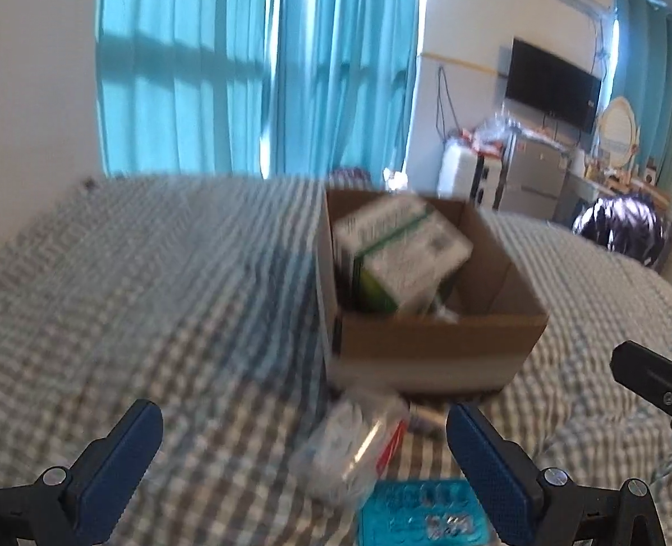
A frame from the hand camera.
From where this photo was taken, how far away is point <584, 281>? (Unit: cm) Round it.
48 cm

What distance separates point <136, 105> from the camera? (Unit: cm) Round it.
82 cm

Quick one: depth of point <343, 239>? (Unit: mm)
254 mm

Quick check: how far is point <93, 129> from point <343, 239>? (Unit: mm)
695 mm

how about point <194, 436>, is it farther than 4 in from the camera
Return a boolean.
True

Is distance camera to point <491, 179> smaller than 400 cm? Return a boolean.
True

